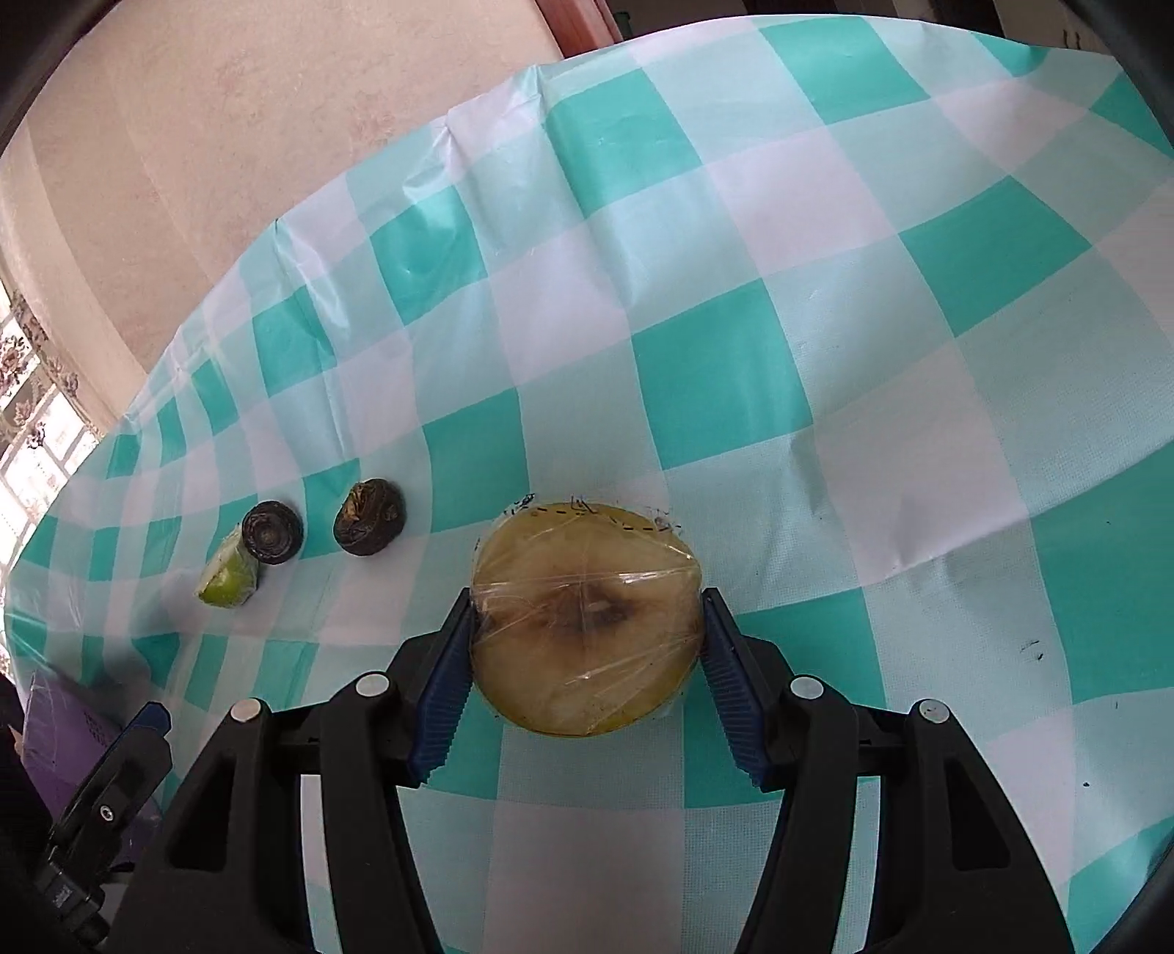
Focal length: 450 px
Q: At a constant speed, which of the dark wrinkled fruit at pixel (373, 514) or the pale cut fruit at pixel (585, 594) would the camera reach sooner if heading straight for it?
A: the pale cut fruit
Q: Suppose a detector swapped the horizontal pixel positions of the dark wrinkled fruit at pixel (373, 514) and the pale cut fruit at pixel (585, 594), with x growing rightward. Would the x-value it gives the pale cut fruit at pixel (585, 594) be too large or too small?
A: too small
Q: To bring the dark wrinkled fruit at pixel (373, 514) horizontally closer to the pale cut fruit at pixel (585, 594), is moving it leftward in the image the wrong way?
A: yes
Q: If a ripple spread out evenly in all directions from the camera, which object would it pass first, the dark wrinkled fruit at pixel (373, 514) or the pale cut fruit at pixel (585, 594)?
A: the pale cut fruit
